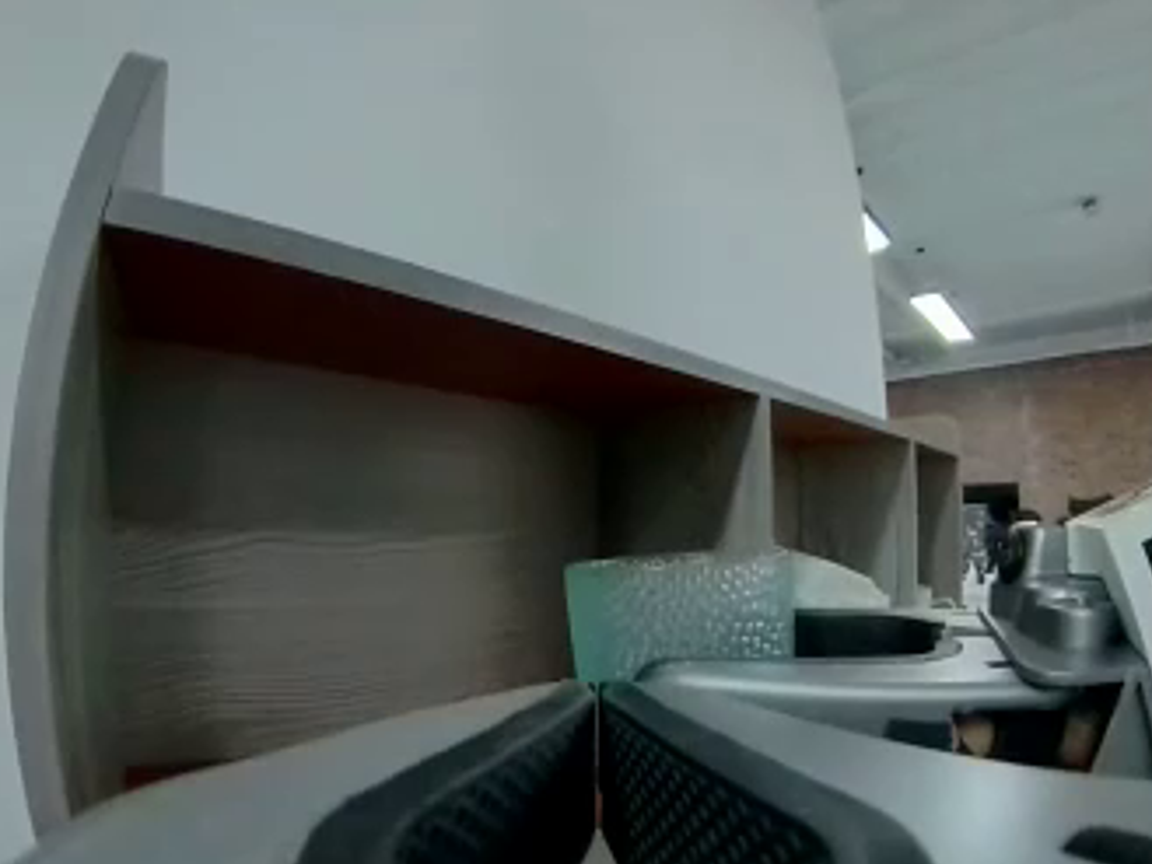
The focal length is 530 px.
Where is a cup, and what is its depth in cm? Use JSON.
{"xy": [684, 610], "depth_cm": 15.8}
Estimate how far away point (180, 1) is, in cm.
20.4
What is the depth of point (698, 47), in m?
0.557
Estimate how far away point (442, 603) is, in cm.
29.5
